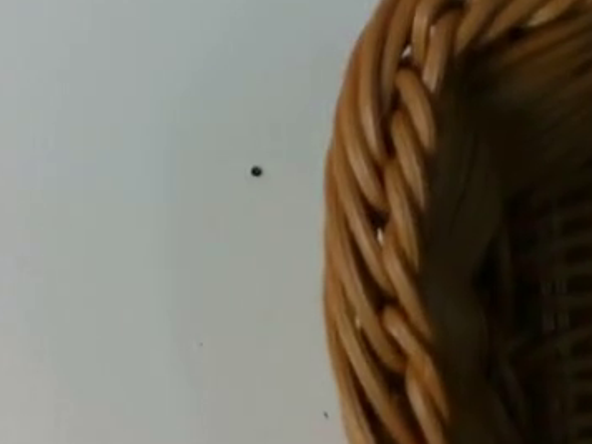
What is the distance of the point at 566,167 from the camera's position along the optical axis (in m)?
0.190

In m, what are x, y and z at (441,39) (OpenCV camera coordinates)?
(0.021, -0.026, 0.152)

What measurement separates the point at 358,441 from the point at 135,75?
10.0 centimetres

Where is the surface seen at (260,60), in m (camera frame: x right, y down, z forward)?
(-0.007, -0.033, 0.213)

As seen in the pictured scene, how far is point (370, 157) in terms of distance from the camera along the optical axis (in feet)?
0.498

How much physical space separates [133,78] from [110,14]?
0.015 metres

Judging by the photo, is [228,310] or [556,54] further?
[228,310]

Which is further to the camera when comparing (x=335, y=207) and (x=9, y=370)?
(x=9, y=370)

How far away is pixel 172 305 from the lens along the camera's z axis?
0.208 metres

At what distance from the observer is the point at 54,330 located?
208 mm

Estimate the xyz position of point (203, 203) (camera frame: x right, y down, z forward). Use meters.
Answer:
(-0.019, -0.004, 0.210)

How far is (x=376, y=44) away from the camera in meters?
0.155

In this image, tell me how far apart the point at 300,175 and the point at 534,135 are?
5.1 centimetres

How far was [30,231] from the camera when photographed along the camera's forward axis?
0.690 feet

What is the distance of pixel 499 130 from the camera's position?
0.174m

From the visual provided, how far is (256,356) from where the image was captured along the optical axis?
0.678 ft

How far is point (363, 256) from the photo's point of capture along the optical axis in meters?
0.151

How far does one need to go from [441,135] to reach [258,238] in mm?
64

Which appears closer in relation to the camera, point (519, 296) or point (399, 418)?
point (399, 418)

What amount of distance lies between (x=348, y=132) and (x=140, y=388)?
8.1 cm

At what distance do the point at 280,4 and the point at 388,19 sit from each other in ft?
0.203
